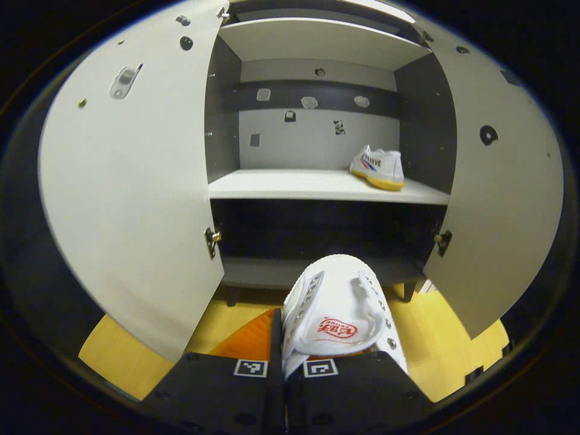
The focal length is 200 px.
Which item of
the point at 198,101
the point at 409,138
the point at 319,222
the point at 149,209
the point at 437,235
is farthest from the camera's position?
the point at 319,222

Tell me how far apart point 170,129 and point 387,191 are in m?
0.345

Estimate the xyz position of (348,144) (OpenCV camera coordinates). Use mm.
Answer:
(174, -247, 517)

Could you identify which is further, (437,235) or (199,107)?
(437,235)

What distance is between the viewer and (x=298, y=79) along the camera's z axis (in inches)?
16.78

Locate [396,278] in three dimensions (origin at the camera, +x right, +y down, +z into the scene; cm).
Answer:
(22.7, 14.7, 34.8)

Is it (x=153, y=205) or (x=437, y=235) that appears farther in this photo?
(x=437, y=235)

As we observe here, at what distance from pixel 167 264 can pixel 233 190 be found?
0.553ft

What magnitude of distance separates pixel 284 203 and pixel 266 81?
437 mm

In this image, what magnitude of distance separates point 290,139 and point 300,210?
0.812 ft

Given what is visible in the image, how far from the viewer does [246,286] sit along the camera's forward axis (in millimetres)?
356

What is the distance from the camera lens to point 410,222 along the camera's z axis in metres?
0.452

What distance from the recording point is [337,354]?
0.075m

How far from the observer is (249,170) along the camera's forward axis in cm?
52.9

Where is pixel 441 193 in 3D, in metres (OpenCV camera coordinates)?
(0.319, -0.058, 0.310)

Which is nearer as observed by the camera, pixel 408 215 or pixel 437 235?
pixel 437 235

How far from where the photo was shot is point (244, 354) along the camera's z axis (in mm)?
75

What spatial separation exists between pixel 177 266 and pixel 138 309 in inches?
3.71

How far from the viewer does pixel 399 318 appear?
36.7 cm

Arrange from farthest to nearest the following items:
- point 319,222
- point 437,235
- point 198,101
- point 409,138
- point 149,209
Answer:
point 319,222
point 409,138
point 437,235
point 198,101
point 149,209

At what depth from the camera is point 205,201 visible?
0.301 m

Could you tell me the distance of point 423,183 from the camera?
1.289 feet

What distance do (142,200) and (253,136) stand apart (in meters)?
0.434
